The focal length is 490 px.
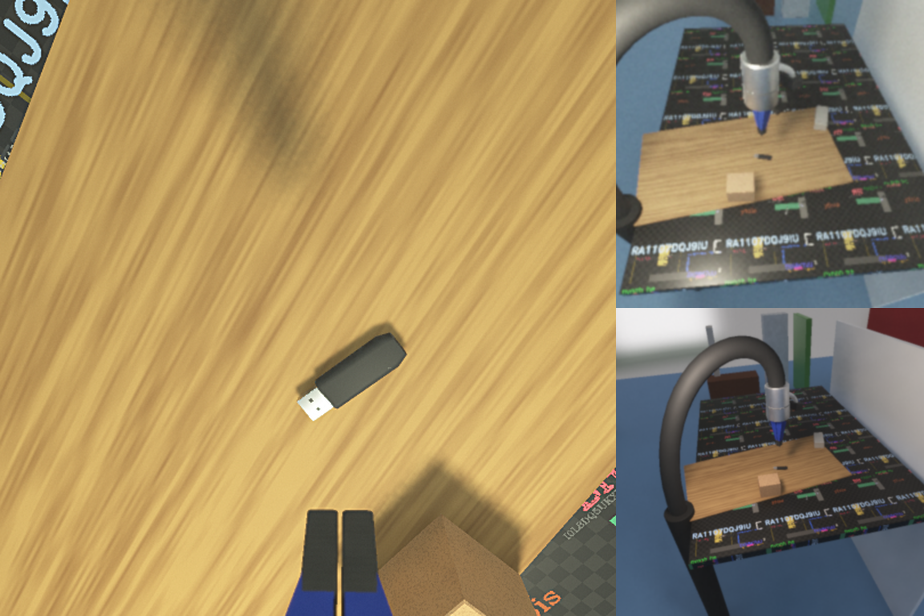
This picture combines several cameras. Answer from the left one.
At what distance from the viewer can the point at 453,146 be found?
7.52 inches

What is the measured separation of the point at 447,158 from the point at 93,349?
175mm

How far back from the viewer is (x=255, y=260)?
0.210 m

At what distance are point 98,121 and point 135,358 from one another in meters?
0.101

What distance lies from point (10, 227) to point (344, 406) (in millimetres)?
163

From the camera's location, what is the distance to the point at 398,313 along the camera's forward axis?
0.212m

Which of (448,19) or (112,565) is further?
(112,565)

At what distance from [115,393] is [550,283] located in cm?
20.1

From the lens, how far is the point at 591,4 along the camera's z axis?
17.4 cm

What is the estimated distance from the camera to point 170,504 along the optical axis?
24.8 centimetres

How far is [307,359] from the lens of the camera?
22.1 centimetres

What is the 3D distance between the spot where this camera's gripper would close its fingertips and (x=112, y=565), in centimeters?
19.4

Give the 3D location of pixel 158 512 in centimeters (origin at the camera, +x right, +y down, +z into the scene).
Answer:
(-7.5, 10.3, 25.0)

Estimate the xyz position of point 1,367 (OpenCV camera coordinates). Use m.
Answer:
(-0.141, 0.027, 0.233)

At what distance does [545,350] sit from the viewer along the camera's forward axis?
0.691 ft

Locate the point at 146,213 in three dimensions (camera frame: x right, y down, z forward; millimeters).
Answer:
(-67, -40, 208)

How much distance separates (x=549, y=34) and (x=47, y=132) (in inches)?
7.80

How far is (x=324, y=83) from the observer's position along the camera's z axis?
189 mm

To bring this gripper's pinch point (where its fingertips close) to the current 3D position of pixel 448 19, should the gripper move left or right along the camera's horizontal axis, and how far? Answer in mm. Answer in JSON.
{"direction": "right", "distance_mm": 44}

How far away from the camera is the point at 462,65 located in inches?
7.19

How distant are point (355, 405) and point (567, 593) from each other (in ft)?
0.508
